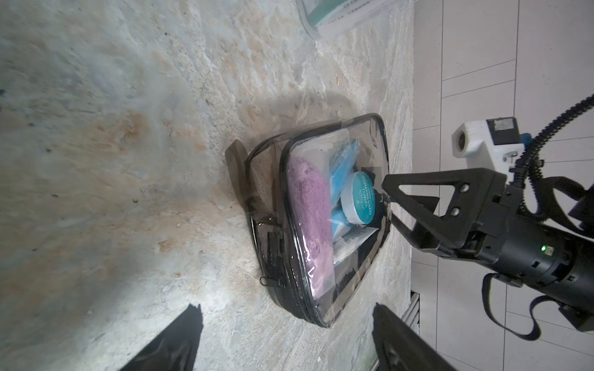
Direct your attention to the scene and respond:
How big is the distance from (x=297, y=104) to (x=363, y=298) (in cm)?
27.3

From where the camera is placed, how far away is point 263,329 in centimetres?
17.2

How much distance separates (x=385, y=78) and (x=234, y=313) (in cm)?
37.4

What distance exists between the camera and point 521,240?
0.181 m

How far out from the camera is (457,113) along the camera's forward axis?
47.8cm

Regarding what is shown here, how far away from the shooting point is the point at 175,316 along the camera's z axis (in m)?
0.122

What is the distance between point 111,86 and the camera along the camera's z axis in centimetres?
9.9

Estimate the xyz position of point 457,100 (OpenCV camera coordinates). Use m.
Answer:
(0.391, -0.206, 0.475)

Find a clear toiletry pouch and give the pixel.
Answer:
[321, 209]

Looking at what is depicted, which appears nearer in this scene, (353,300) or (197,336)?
(197,336)

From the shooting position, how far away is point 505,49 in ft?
1.391

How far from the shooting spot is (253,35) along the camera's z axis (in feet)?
0.506

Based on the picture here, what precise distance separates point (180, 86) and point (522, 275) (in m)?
0.314

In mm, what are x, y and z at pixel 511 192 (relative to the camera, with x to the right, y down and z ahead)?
(195, -3, 180)

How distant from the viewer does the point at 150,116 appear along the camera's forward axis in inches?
4.34

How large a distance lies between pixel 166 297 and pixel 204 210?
1.97 inches

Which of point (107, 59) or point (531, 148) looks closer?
point (107, 59)

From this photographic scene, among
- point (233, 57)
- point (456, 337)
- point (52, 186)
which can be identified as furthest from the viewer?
point (456, 337)
